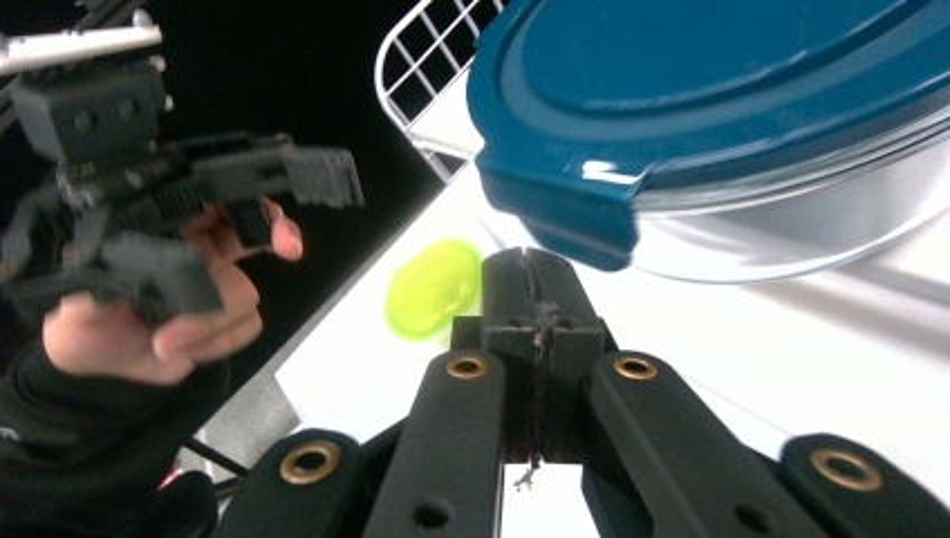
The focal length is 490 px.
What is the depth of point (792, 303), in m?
0.31
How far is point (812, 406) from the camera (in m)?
0.28
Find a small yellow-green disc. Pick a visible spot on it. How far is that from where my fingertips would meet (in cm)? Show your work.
Where the fingertips would meet: at (512, 306), depth ≈ 11.2 cm
Small yellow-green disc: at (433, 288), depth ≈ 43.6 cm
Forward = object depth − fingertip depth = 43.6 − 11.2 = 32.4 cm
Right of the fingertips ≈ -4.4 cm
Down from the fingertips ≈ 0.8 cm
Distance = √(forward² + right² + down²) = √(32.4² + (-4.4)² + 0.8²) = 32.7 cm
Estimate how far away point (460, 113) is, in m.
0.30
